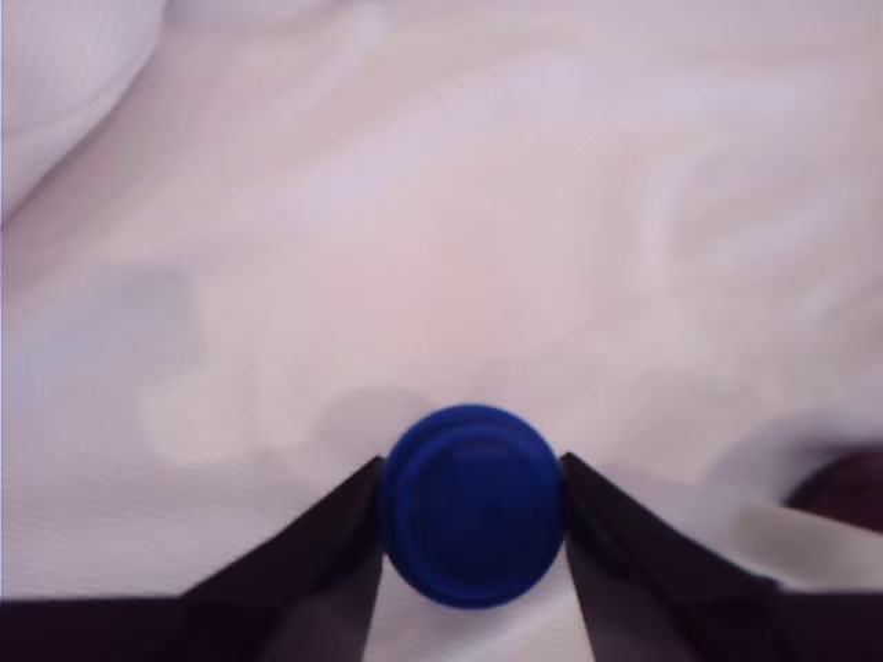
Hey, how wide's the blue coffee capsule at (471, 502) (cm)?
3.2 cm
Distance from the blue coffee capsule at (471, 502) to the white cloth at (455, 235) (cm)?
9.9 cm
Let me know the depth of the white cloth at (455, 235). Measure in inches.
7.4 in
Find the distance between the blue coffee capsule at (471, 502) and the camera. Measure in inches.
4.3 in
